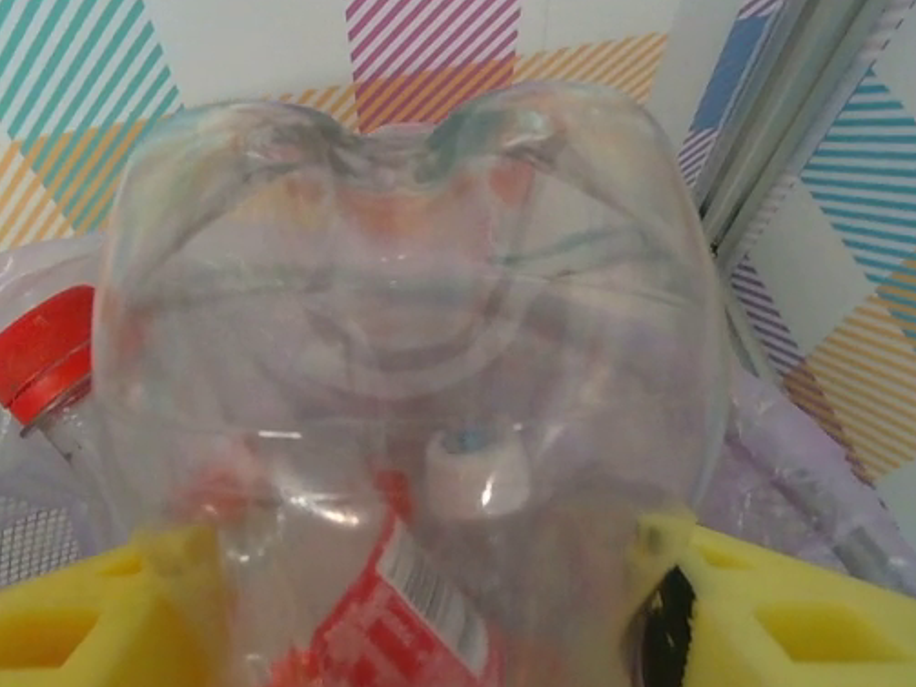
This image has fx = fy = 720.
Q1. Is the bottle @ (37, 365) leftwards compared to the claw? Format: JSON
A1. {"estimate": true}

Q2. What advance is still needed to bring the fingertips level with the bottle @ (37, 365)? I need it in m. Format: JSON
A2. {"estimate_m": 0.053}

